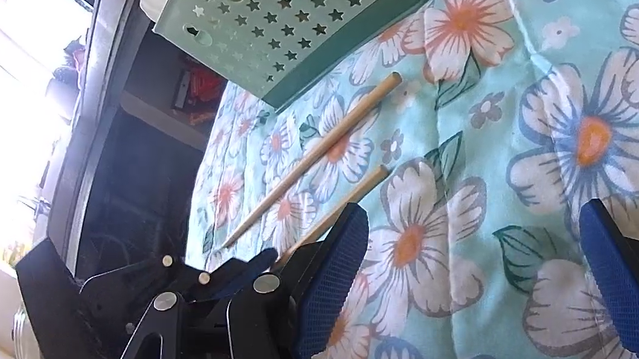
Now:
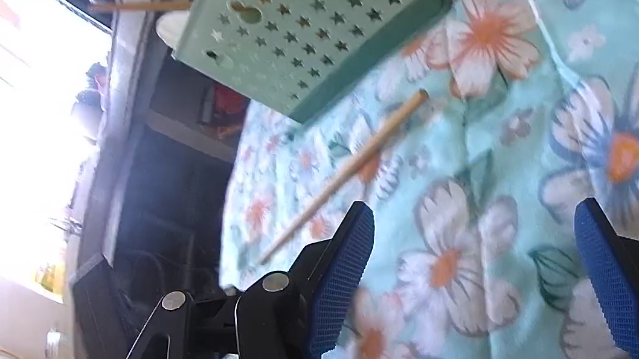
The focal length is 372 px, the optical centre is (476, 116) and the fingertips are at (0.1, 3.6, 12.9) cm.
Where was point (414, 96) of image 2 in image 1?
[387, 79]
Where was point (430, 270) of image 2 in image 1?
[394, 248]
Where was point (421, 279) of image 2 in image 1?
[385, 257]
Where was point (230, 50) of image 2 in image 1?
[210, 27]
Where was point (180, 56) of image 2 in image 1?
[160, 30]
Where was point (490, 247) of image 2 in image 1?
[456, 226]
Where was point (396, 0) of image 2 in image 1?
out of view
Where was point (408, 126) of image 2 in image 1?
[380, 108]
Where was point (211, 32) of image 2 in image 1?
[193, 7]
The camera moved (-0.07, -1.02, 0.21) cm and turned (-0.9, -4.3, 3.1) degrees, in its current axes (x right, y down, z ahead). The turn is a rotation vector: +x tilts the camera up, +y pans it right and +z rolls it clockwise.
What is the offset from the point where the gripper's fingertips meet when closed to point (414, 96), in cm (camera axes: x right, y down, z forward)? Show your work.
In image 1: (387, 79)
Lens distortion: too large to triangulate
Depth by eye ≈ 18.8 cm
Right of the camera = (x - centre x) * depth / focal length = (414 - 476) * 18.8 / 372 = -3.1 cm
Down from the camera = (y - centre y) * depth / focal length = (96 - 116) * 18.8 / 372 = -1.0 cm
Offset = (right, down, depth) - fingertips = (-3.1, -1.0, 18.8) - (0.1, 3.6, 12.9) = (-3.2, -4.6, 5.9) cm
Between the fingers? no
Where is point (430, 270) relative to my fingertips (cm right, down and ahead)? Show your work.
In image 1: (394, 248)
Lens distortion: small
With the camera's turn undone = (394, 248) rotated by (0.9, 4.3, -3.1) degrees = (430, 243)
Parallax in y = 243 - 270 = -27 px
Pixels from centre = 243 - 116 = 127 px
Depth = (focal length * move down - pixels from centre * move ahead) / parallax = (372 * (-1.02) - 127 * 0.21) / (-27) = (-379.44 - 26.67) / (-27) = -406.11 / (-27) = 15.0 cm
Right of the camera ≈ -2.0 cm
Down from the camera ≈ 6.6 cm
Offset = (right, down, depth) - fingertips = (-2.0, 6.6, 15.0) - (0.1, 3.6, 12.9) = (-2.1, 3.0, 2.1) cm
Between the fingers? no
